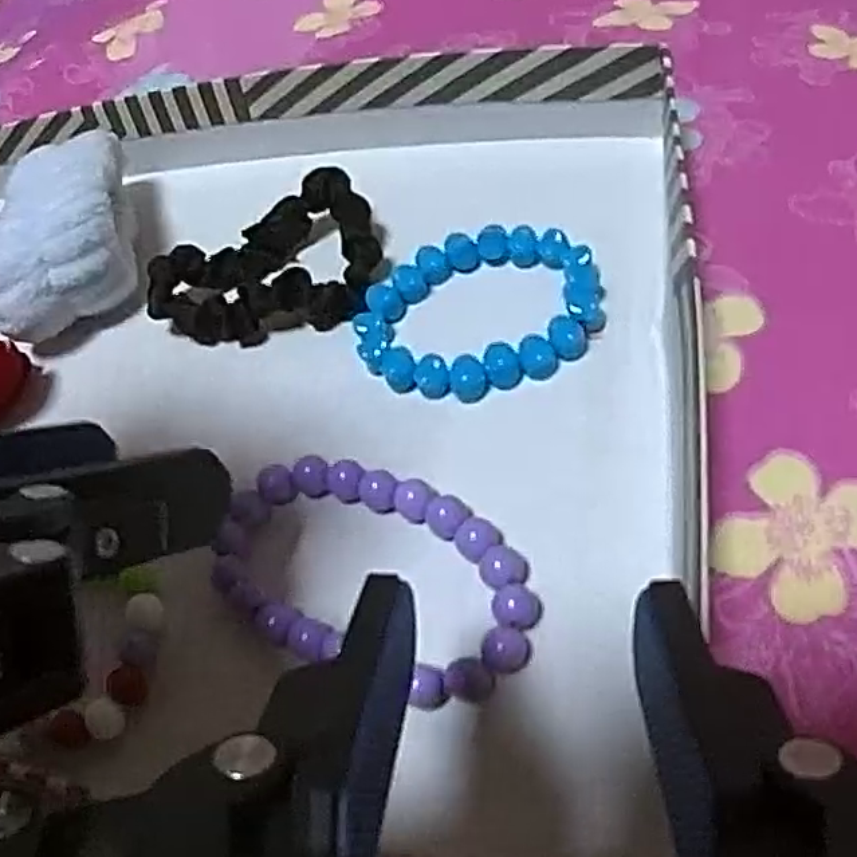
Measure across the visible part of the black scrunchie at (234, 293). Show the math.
True size: about 6.6 cm
Edges: (174, 330), (373, 222)
Size in the image = sqrt((373 - 174)^2 + (330 - 222)^2) = 226 px
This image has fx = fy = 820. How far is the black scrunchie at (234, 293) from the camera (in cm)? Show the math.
Distance = focal length * true size / size in the image = 820 * 6.6 / 226 = 23.9 cm
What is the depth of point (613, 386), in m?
0.202
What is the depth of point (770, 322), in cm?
21.1
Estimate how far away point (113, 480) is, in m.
0.127
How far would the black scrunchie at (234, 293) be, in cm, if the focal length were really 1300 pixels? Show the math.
Distance = focal length * true size / size in the image = 1300 * 6.6 / 226 = 38.0 cm
